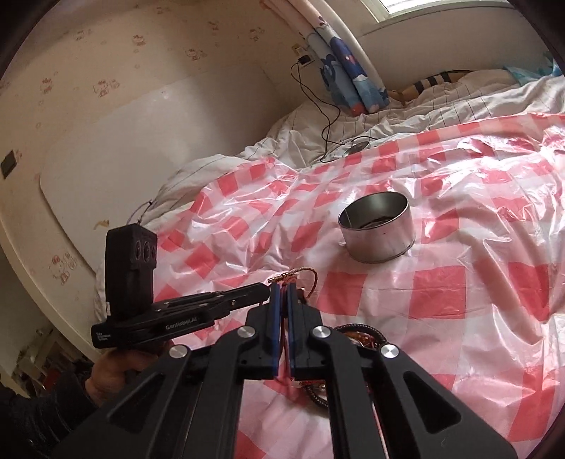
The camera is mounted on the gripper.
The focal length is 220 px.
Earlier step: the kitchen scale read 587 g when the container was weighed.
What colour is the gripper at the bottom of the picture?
Black
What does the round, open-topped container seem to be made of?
Shiny metal
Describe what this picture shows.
A black gripper and a hand holding a black device are seen over a pink and white checked plastic cover, with an open silver container and some beaded or cord-like items on it, and rumpled bedding and a patterned curtain behind.
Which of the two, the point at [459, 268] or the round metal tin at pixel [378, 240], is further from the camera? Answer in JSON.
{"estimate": "round metal tin at pixel [378, 240]"}
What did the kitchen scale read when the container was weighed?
The kitchen scale read 587 g.
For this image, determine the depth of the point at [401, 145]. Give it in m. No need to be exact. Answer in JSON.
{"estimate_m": 0.44}
